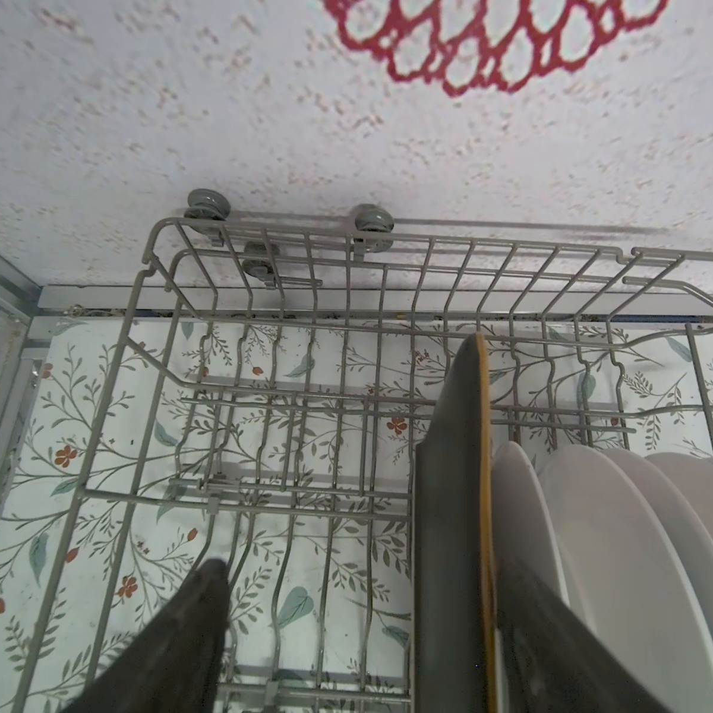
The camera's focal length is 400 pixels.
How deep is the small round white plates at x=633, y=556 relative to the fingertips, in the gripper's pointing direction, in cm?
Approximately 3.7 cm.
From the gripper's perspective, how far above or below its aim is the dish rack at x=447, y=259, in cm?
0.6 cm up.
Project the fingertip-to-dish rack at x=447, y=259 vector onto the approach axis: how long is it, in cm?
Approximately 26.2 cm.
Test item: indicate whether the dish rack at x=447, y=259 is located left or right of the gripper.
Right.
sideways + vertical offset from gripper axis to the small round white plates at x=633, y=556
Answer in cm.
9.9 cm right / 4.0 cm down.
